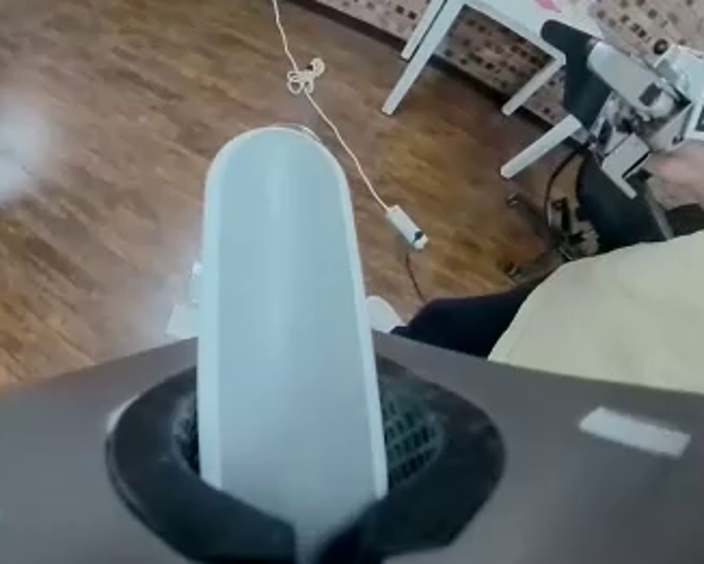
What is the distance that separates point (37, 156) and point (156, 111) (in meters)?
0.535

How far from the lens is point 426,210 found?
1422 millimetres

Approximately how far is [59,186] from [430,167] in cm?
159.4

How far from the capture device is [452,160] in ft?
5.041

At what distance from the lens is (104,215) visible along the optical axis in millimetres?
948

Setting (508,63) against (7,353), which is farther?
(508,63)

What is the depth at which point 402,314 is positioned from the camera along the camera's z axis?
50.81 inches

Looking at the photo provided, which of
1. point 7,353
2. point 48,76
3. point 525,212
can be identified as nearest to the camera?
point 7,353

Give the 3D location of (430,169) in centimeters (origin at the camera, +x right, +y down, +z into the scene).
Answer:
(38.4, -50.6, 147.9)

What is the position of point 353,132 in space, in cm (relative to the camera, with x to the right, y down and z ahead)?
(2.1, -66.0, 137.2)

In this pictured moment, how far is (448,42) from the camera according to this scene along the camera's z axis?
58.34 inches

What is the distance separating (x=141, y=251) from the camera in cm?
98.6

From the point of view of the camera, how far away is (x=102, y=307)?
3.011ft

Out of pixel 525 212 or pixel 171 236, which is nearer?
pixel 171 236

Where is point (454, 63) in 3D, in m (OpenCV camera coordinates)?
(0.653, -1.202, 1.599)

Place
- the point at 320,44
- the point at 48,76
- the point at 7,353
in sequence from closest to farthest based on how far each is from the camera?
the point at 7,353 < the point at 48,76 < the point at 320,44

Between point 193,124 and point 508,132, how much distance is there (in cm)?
173.3

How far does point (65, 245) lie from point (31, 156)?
1.418 feet

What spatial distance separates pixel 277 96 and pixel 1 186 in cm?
125.2

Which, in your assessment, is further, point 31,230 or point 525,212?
point 525,212

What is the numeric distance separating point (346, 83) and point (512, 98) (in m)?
1.034

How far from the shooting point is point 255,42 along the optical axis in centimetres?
128.2

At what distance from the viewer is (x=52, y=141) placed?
0.882 meters
